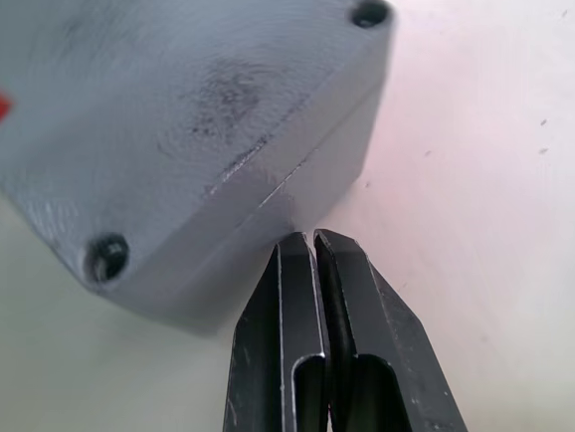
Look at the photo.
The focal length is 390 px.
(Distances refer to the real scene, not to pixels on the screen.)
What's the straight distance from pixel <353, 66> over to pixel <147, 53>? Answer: 3.7 cm
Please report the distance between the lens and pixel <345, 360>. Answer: 6.1 cm
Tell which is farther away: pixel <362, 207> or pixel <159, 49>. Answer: pixel <362, 207>
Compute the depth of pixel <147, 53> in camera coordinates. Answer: 7.1 cm
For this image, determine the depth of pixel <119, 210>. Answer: 6.1 cm
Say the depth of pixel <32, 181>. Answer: 6.5 cm
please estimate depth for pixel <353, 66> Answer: 6.7 cm
